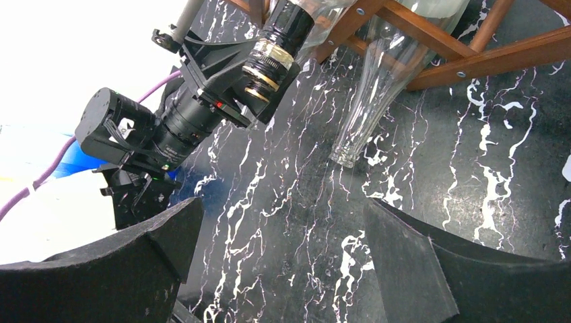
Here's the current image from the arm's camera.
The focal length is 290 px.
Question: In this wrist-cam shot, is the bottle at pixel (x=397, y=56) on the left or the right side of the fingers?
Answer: Right.

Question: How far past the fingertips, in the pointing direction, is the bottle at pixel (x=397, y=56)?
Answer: 17.9 cm ahead.

